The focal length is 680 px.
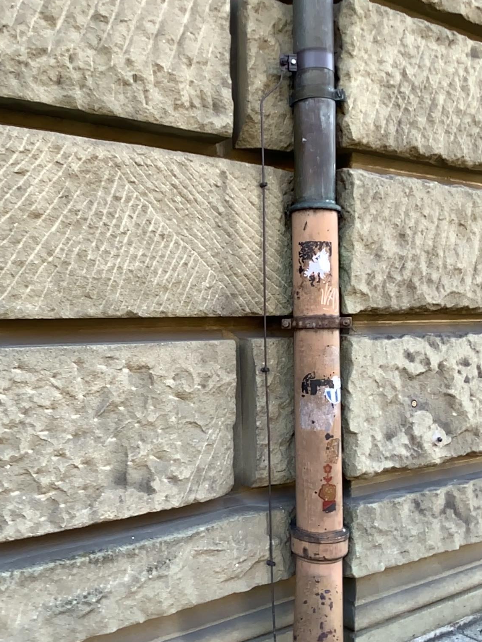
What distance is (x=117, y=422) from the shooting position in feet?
5.62

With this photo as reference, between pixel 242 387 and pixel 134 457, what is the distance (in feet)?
1.25

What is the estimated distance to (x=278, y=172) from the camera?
201 cm

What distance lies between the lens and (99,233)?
1.69m

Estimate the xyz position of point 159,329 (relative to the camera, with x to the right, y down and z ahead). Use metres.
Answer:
(-0.22, 0.02, 1.85)

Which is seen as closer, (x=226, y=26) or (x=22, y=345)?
(x=22, y=345)

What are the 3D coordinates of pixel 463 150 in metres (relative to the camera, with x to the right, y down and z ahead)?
(0.76, -0.58, 2.30)

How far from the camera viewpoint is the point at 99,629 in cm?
166

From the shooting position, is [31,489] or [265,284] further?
[265,284]

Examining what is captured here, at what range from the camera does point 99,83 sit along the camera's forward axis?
5.51 feet

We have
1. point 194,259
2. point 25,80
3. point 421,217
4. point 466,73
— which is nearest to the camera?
point 25,80

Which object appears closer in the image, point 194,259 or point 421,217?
point 194,259

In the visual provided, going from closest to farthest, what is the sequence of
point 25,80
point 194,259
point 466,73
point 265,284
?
point 25,80 < point 194,259 < point 265,284 < point 466,73

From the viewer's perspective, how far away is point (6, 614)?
1537 millimetres

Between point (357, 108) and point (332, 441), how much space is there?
99 cm

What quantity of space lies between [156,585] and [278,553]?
423 mm

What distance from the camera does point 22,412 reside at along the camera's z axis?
1570 mm

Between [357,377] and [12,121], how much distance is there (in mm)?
1154

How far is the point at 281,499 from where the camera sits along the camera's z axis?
2.06m

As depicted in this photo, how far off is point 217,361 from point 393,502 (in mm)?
720

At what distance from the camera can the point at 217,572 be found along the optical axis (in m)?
1.87

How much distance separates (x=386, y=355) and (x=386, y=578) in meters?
0.72

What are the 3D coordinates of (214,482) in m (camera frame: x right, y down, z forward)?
(-0.08, 0.45, 1.90)
